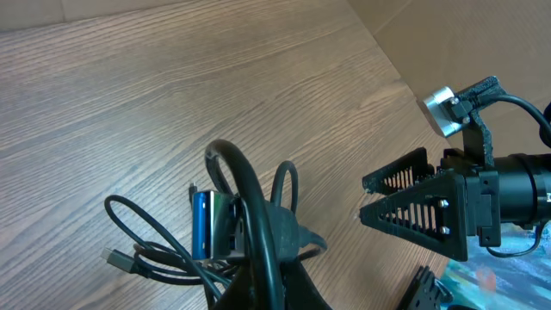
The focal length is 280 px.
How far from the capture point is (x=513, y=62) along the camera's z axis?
65.3 centimetres

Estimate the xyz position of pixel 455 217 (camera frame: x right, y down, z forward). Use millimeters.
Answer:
(133, 46, 205)

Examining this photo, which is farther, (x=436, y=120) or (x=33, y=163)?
(x=33, y=163)

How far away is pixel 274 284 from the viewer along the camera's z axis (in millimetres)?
66

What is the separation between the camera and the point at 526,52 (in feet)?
2.072

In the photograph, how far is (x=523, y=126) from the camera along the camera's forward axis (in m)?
0.695

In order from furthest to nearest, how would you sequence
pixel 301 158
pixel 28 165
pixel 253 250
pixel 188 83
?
pixel 301 158
pixel 188 83
pixel 28 165
pixel 253 250

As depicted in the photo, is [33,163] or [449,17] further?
[449,17]

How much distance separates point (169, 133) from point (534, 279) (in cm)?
116.2

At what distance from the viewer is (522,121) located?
694mm

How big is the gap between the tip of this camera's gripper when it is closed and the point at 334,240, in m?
0.471

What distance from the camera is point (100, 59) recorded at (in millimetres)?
443

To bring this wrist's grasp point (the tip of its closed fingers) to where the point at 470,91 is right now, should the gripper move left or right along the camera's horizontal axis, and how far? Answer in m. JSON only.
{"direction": "right", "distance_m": 0.168}

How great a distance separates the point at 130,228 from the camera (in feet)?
1.258

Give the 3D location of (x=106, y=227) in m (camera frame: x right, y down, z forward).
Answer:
(-0.227, 0.097, 0.371)

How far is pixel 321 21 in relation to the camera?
2.485 ft

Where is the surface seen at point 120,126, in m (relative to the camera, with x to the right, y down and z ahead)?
(-0.238, -0.044, 0.423)

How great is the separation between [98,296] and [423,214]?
1.247 feet

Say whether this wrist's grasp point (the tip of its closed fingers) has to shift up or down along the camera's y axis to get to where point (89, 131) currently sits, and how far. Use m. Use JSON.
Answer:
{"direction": "up", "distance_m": 0.068}

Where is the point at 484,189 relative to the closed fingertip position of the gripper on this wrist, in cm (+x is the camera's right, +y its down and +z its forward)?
(16.3, -0.7, 12.0)

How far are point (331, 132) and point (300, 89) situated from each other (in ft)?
0.390

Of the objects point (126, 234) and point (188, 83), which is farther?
point (188, 83)

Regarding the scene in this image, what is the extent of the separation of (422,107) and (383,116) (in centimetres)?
50.9

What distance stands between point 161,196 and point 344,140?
408mm

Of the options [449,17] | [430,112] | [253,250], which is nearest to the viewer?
[253,250]

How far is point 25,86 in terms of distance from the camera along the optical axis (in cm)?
38.3

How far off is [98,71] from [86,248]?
0.873 ft
